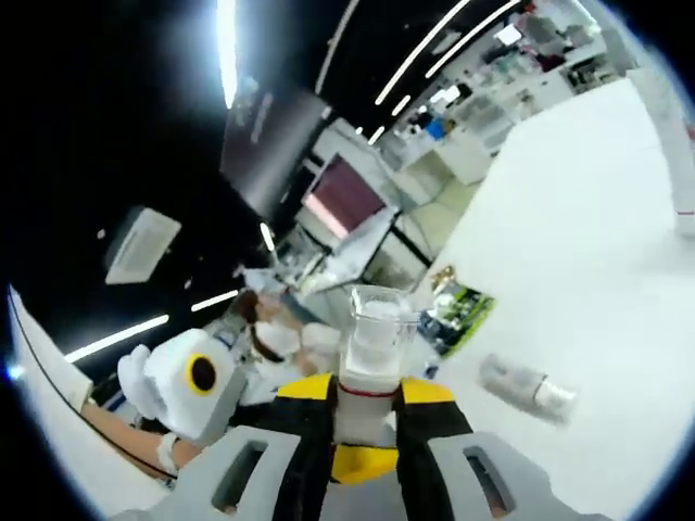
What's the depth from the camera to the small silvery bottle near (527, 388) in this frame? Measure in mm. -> Approx. 150mm
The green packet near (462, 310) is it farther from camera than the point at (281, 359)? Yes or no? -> No
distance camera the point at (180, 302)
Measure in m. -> Approx. 3.273m
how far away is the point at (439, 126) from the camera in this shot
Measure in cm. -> Approx. 231.0cm
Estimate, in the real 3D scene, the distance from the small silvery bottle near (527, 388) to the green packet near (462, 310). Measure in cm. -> Approx. 19.6cm
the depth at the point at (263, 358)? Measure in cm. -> Approx. 119.4cm
